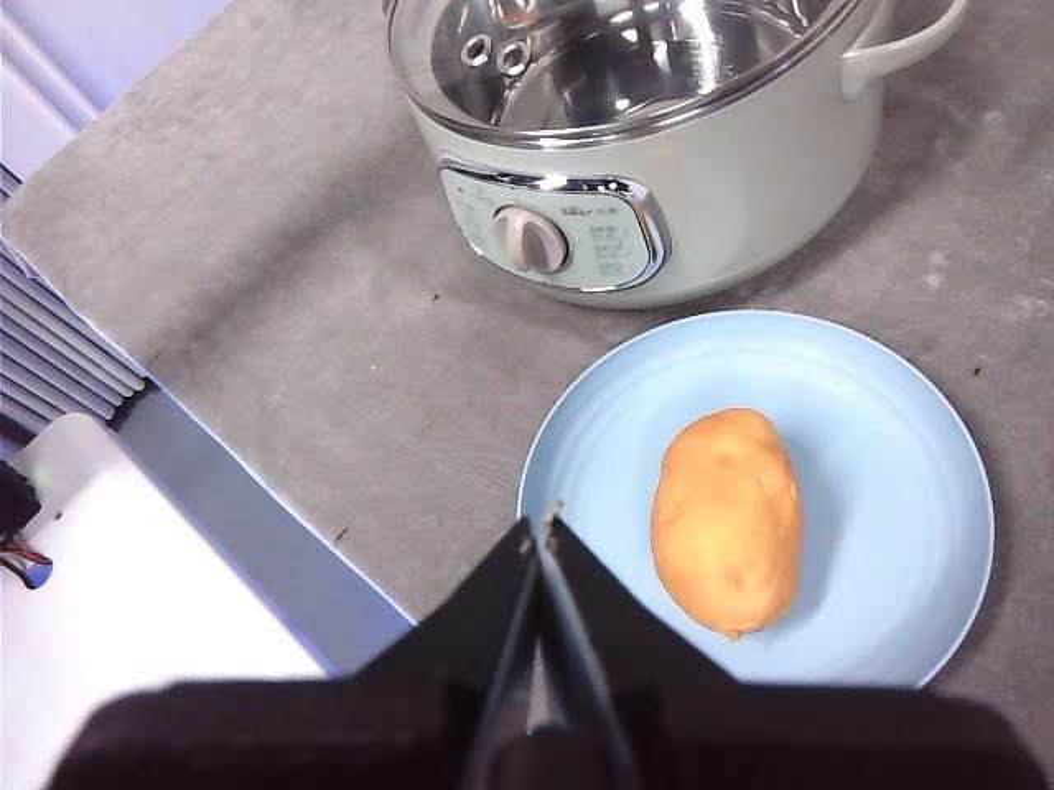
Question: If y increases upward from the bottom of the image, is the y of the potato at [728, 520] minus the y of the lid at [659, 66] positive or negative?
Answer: negative

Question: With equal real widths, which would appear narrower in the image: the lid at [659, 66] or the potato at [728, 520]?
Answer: the lid

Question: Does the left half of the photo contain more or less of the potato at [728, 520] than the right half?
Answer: less

